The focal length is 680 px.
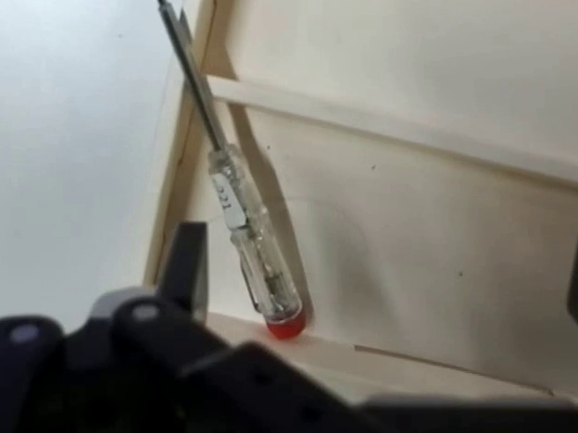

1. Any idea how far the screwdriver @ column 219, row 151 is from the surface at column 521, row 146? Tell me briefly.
Close to 110 mm.
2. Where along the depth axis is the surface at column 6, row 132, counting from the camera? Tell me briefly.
Maybe 246 mm.
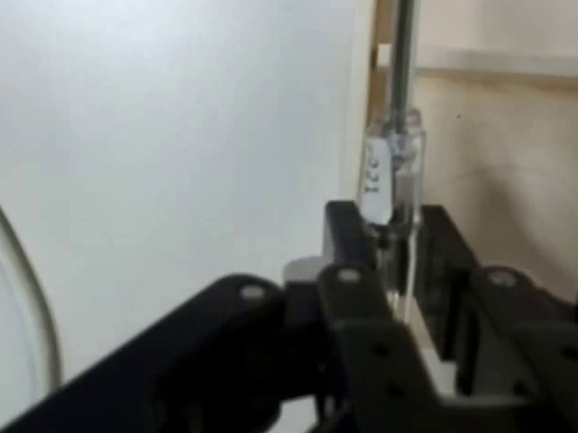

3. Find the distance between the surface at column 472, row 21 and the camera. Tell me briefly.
About 220 mm from the camera.
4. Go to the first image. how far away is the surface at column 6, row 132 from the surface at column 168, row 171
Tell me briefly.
~67 mm
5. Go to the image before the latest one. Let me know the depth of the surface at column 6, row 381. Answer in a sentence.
It's about 96 mm away.
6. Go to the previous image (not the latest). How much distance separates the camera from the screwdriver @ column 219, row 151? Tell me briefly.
Looks like 224 mm.
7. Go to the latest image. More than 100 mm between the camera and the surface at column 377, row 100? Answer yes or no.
Yes.
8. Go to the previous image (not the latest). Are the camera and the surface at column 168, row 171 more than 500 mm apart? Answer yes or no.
No.
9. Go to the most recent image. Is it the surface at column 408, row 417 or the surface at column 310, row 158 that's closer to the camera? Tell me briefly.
Going with the surface at column 408, row 417.
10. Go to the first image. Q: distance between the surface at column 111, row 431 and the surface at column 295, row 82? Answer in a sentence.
It comes to 154 mm.
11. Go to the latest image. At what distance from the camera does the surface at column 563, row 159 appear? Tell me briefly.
Roughly 229 mm from the viewpoint.
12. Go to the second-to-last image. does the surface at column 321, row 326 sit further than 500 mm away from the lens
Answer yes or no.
No.
